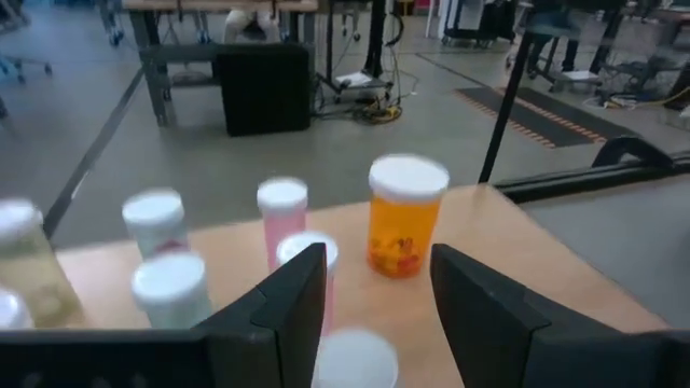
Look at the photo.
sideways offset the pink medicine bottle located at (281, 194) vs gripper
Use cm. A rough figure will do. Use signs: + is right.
-5
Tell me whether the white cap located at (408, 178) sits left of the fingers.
no
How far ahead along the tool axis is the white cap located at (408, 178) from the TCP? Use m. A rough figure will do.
0.09
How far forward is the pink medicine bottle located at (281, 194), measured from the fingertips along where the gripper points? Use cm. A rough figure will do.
8
